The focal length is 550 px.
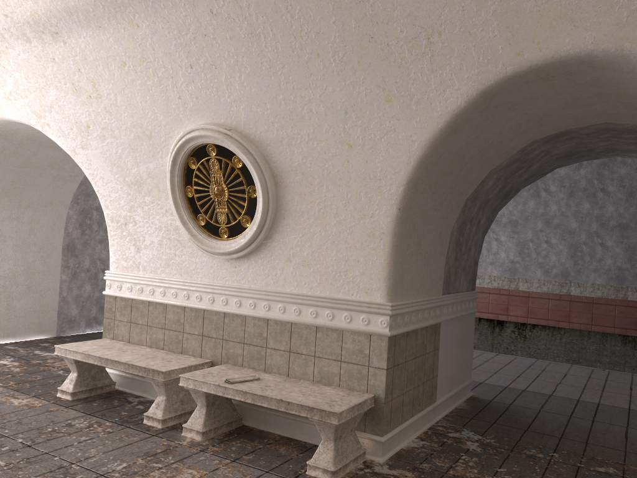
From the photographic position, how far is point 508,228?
1157cm

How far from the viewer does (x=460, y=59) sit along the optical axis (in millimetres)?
3528

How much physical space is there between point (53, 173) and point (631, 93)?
23.7 ft

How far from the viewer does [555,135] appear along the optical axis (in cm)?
505

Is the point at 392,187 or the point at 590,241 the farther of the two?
the point at 590,241

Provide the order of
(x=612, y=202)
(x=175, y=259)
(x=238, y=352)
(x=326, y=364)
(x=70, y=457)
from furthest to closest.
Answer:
(x=612, y=202) → (x=175, y=259) → (x=238, y=352) → (x=326, y=364) → (x=70, y=457)

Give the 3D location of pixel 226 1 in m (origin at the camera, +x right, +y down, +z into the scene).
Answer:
(-0.67, -1.71, 3.97)

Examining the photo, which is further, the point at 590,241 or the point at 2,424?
the point at 590,241

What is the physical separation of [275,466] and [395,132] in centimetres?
260

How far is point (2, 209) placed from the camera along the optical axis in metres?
7.62

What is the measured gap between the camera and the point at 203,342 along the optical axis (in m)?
5.25

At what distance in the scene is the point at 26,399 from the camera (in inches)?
208

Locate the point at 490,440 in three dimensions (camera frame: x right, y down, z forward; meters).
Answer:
(1.53, 1.80, 4.92)

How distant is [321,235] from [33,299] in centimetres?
560

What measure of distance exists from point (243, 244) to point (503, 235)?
8182 mm

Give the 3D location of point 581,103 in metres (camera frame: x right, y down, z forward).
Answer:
(1.98, -1.02, 4.16)

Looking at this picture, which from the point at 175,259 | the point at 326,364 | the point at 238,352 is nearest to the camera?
the point at 326,364

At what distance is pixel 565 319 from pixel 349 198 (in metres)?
8.49

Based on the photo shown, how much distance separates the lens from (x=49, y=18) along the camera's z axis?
4801 mm

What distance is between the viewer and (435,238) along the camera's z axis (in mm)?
5034

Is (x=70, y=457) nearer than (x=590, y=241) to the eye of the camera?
Yes

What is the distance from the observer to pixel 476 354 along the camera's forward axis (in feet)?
30.1

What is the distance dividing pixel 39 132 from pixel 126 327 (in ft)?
9.45
